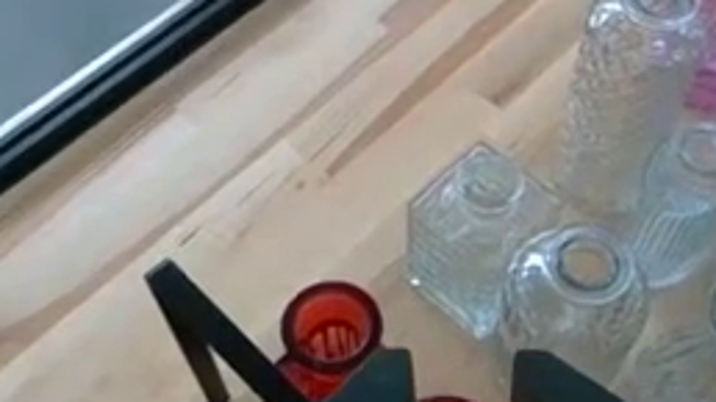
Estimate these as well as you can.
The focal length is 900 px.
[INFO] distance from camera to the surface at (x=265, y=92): 593 millimetres
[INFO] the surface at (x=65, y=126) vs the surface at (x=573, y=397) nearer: the surface at (x=573, y=397)
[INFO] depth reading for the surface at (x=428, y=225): 397 millimetres
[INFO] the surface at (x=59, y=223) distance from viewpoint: 540 millimetres
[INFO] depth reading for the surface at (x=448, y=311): 447 millimetres
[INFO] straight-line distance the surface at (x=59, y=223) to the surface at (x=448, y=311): 245 millimetres
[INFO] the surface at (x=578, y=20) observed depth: 621 millimetres
